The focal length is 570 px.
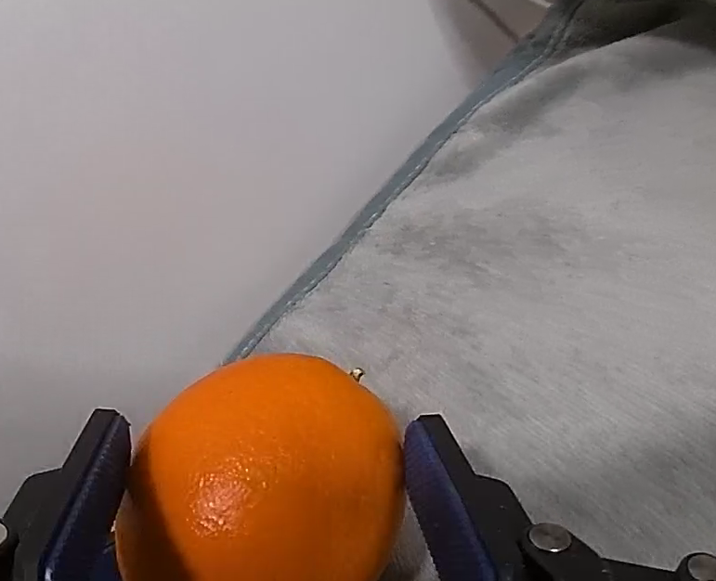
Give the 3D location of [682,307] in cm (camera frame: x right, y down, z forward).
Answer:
(8.8, 0.5, 13.7)

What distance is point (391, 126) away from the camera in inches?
8.70

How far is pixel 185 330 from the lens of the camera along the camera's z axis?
0.22 meters

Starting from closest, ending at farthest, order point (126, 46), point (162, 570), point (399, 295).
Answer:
1. point (162, 570)
2. point (126, 46)
3. point (399, 295)

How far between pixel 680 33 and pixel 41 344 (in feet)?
0.88

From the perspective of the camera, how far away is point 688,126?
0.16m

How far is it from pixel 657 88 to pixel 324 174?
0.428 ft

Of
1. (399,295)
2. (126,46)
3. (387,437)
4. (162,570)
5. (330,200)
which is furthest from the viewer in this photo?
(330,200)

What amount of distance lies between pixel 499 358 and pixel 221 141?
0.12 m

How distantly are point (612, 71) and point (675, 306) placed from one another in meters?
0.10

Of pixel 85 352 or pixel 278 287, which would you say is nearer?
pixel 85 352

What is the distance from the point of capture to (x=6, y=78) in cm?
13.9

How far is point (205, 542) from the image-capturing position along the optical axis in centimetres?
10.2

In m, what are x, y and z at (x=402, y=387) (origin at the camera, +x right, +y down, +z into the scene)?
(0.014, 0.029, 0.172)

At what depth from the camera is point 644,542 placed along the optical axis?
113mm

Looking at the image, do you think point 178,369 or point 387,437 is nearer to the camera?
point 387,437

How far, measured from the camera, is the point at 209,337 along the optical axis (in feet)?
0.75

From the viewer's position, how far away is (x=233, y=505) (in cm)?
10.5

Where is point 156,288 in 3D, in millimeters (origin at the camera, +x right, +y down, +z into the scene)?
(-74, -1, 203)

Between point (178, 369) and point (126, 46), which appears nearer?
point (126, 46)

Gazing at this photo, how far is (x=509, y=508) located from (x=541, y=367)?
7.1cm

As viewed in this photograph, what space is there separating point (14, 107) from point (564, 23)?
0.663 feet

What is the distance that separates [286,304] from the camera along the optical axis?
0.22 metres
